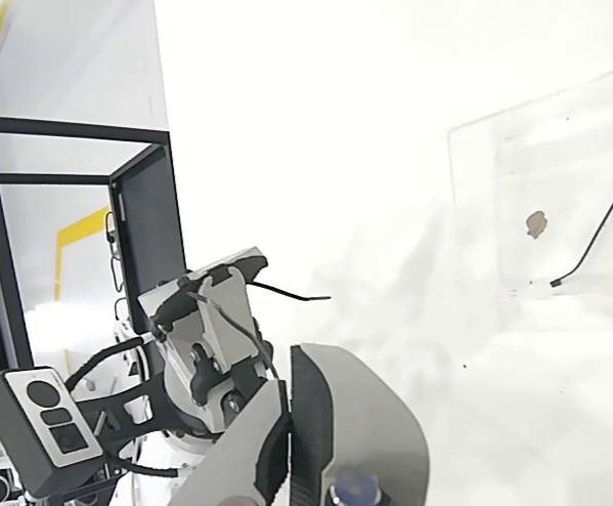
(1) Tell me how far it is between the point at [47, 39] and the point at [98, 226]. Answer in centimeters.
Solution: approx. 93.2cm
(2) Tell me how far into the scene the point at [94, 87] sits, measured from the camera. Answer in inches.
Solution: approx. 83.6in
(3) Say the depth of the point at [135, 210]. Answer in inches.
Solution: approx. 45.7in
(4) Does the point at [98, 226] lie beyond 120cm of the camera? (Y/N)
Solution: Y
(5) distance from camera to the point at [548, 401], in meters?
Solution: approx. 0.278m
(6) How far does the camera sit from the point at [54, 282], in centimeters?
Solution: approx. 311.2cm
